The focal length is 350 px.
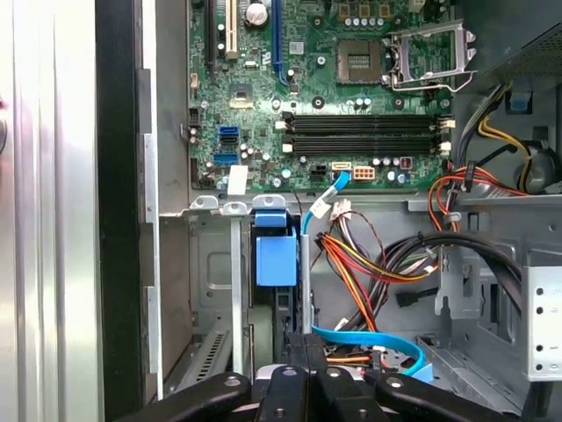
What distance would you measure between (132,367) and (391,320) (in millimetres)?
254

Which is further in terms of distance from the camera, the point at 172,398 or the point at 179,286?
the point at 179,286

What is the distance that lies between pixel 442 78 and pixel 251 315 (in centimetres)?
26.9

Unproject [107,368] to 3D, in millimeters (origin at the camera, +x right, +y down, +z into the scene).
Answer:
(-85, 75, 169)

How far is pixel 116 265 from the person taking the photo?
6.65 inches

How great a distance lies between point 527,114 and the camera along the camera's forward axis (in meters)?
0.33

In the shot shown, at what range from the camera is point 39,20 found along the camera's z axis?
33.9 centimetres

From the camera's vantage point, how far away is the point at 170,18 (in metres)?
0.28

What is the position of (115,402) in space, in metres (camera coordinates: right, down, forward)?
(-0.082, 0.092, 0.170)

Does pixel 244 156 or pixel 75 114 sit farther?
pixel 75 114

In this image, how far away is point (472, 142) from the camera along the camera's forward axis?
13.16 inches

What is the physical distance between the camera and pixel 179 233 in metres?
0.30

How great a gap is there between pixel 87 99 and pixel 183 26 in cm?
12.1

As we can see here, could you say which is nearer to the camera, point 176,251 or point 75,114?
point 176,251

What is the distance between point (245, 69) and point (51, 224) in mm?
245

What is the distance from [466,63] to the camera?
29.8cm

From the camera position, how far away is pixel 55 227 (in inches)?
13.50

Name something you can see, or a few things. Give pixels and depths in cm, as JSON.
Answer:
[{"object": "motherboard", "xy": [334, 87], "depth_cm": 32.4}]
